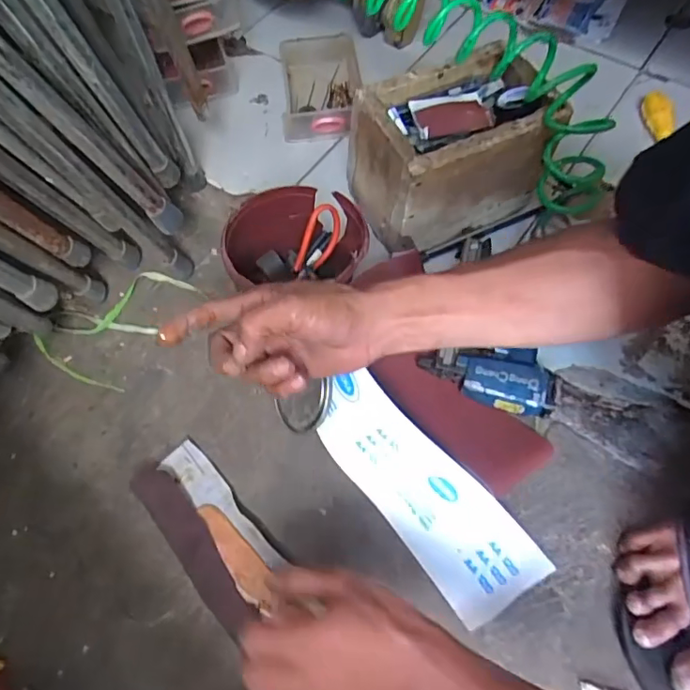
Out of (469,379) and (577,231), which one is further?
(469,379)

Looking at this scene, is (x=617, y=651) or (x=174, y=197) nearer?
(x=617, y=651)

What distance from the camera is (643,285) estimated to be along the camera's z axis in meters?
0.403

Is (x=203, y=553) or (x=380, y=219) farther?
(x=380, y=219)

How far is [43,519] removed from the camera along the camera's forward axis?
0.530m

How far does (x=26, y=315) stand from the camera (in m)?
0.517

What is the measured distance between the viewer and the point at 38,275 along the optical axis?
52.4 centimetres

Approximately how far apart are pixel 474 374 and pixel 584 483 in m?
0.159

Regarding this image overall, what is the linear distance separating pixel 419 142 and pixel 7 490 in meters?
0.593

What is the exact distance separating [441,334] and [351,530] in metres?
0.255

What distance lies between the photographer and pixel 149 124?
1.956 feet

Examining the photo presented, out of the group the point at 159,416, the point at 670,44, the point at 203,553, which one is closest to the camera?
the point at 203,553

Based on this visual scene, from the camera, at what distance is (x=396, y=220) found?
610 mm

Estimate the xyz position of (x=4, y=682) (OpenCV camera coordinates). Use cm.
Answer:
(-31.3, 30.7, 46.2)

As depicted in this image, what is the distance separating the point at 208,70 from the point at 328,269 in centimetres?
39.1

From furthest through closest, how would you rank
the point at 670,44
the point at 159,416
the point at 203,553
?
the point at 670,44, the point at 159,416, the point at 203,553

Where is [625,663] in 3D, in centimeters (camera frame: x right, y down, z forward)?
(24.7, 28.4, 53.1)

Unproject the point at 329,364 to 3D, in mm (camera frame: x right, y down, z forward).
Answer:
(-14, 14, 411)

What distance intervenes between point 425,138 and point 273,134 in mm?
299

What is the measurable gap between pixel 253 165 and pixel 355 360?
1.636ft

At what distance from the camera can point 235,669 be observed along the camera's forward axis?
492mm

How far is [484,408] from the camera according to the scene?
617mm

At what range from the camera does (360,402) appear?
52.1 cm
